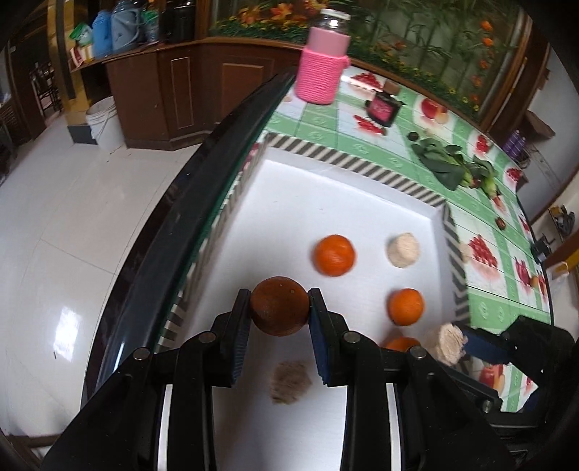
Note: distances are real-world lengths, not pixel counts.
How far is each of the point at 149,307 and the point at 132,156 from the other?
5.139 ft

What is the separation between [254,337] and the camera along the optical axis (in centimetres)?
14.1

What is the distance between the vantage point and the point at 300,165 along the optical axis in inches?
8.98

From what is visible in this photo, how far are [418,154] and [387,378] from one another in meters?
0.38

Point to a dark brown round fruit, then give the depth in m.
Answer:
(279,308), 0.099 m

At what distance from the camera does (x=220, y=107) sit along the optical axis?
1.17 m

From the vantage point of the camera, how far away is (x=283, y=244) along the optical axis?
0.601 feet

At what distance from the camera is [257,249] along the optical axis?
0.18 meters

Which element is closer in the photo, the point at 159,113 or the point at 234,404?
the point at 234,404

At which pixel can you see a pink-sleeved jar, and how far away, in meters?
(324, 62), 0.272 meters

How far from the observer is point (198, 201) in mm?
190

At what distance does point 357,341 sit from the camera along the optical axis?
0.241 feet

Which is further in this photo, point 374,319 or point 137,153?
point 137,153

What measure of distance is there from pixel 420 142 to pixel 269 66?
97.5cm

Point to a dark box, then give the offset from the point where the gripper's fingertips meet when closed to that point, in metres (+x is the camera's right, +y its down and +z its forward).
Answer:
[384,108], offset (0.193, -0.272, 0.195)

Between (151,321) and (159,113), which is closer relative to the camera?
(151,321)

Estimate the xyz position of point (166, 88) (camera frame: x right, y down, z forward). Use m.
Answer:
(-0.633, -0.837, 0.930)

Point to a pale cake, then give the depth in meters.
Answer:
[404, 250], 0.177 meters

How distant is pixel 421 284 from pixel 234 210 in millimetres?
189

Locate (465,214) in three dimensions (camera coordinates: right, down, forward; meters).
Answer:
(0.299, -0.037, 0.263)

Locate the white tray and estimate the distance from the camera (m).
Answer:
(308, 203), 0.211 m

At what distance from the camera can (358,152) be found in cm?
28.0

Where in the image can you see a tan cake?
(290, 381)
